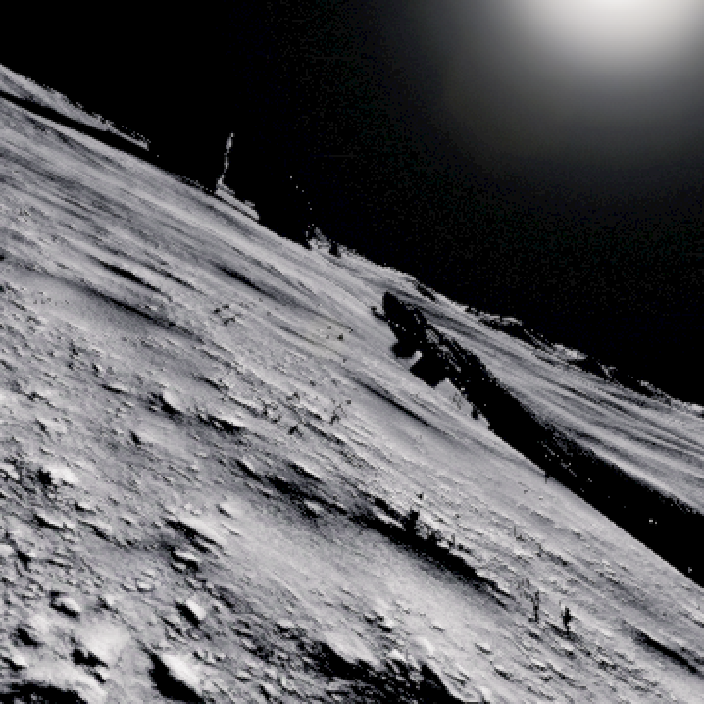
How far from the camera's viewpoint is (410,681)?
4.32ft

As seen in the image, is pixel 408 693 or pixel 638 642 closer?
pixel 408 693

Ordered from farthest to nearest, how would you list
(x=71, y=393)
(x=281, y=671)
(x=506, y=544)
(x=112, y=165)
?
(x=112, y=165) → (x=506, y=544) → (x=71, y=393) → (x=281, y=671)

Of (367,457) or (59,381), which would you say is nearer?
(59,381)

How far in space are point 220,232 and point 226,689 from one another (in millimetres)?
20133

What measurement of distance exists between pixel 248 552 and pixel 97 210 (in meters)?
7.98

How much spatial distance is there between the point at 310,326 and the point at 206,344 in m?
4.07

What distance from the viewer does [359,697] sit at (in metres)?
1.18

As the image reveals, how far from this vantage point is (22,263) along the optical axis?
337cm

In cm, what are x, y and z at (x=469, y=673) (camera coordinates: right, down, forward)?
(28, 77, 147)

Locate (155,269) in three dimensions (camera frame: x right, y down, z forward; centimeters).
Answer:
(-178, -73, 559)

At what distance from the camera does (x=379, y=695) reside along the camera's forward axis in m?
1.21

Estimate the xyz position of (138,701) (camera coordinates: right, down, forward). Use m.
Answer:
(-0.33, 0.55, 0.88)

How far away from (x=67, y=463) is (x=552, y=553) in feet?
9.08

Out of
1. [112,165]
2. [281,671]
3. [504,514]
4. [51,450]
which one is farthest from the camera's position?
[112,165]

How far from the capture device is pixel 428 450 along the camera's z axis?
4339 mm

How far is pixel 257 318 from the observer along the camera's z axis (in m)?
5.86

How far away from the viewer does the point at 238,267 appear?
33.0 feet

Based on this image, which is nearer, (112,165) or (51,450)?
(51,450)

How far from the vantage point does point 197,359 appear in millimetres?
3128

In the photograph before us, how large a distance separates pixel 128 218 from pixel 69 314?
23.0ft

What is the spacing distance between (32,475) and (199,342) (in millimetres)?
2211

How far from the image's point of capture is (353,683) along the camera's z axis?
1.21m
